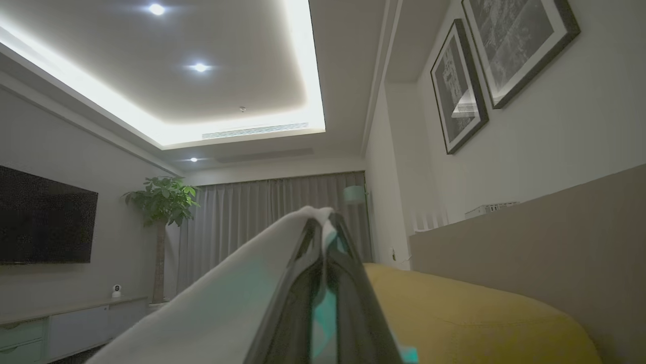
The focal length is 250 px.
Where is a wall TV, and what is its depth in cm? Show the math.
Pixel: (45, 217)
Edges: (48, 179), (48, 263)
Apparent size = 263 - 179 = 84 px
Physical size ≈ 71.7 cm
Depth = focal length * physical size / apparent size = 250 * 71.7 / 84 = 213.4 cm
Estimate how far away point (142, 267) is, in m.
3.050
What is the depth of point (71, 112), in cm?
236.4
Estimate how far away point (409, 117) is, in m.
2.004
